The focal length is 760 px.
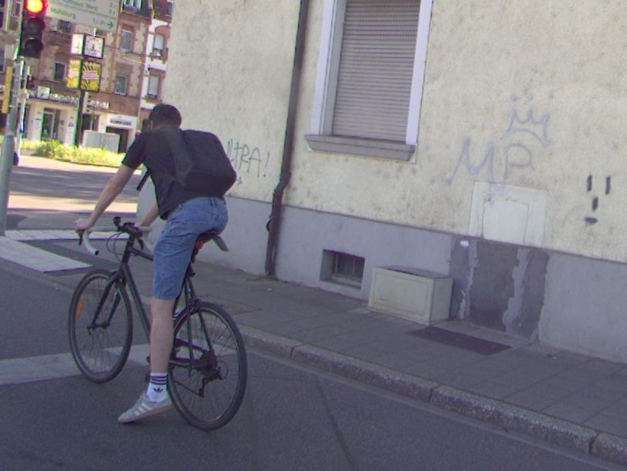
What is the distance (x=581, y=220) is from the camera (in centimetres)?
679

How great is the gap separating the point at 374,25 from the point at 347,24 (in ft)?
1.35

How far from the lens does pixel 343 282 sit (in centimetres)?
884

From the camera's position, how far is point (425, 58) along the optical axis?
312 inches

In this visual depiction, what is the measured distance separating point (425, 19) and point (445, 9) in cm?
25

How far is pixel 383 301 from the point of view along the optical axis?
7710 millimetres

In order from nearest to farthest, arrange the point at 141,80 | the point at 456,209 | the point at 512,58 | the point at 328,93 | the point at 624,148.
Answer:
1. the point at 624,148
2. the point at 512,58
3. the point at 456,209
4. the point at 328,93
5. the point at 141,80

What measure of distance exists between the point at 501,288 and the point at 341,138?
2.73 metres

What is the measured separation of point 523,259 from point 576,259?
54 cm

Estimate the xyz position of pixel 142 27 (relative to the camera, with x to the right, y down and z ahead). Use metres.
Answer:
(-14.41, -17.36, 68.92)

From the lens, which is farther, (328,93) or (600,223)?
(328,93)

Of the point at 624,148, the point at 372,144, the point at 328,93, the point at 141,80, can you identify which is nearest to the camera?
the point at 624,148

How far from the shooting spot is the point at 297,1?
9237mm

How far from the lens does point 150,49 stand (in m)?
69.8

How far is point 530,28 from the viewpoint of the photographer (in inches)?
280

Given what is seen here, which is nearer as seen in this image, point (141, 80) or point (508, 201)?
point (508, 201)

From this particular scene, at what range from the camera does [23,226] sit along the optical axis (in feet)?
40.5

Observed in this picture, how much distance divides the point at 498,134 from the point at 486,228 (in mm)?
912

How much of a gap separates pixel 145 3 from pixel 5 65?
13.4m

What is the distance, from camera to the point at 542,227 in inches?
278

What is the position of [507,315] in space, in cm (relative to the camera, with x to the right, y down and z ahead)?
(187, 75, 720)

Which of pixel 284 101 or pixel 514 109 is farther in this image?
pixel 284 101

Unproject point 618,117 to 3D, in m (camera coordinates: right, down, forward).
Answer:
(2.77, -1.02, 6.54)
